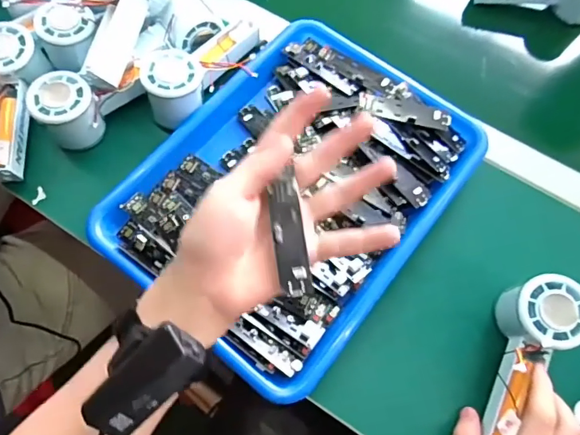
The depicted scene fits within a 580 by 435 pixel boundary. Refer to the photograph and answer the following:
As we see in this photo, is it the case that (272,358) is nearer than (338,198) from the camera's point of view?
No

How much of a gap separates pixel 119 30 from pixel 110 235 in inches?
8.01

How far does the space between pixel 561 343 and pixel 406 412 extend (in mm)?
141

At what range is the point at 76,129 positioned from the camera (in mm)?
443

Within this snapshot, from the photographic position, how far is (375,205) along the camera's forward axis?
433 mm

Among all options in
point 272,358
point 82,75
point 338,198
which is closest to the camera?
point 338,198

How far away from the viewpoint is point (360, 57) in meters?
0.488

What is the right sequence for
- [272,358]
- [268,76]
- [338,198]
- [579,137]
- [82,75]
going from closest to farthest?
[338,198] < [272,358] < [82,75] < [268,76] < [579,137]

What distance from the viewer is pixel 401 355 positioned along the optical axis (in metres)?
0.425

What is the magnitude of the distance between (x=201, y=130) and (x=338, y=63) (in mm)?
166

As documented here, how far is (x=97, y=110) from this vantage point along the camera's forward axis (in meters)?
0.448

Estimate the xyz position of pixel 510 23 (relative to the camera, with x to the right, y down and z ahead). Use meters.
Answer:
(0.299, -0.263, 0.616)

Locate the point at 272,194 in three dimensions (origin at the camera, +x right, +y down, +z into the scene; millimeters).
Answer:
(-12, -15, 301)

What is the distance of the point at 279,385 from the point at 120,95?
317 millimetres

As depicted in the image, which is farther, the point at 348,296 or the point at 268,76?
the point at 268,76

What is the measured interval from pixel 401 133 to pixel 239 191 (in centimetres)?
23.4

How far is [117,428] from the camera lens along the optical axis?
256 mm

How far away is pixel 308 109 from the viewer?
309 millimetres

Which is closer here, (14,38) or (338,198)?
(338,198)

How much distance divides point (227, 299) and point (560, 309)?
0.266 m

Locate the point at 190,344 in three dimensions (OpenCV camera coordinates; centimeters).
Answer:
(-5.7, 7.2, 25.8)

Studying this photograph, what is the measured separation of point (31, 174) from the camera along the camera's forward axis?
0.459 meters

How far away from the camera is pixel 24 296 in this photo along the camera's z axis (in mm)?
576
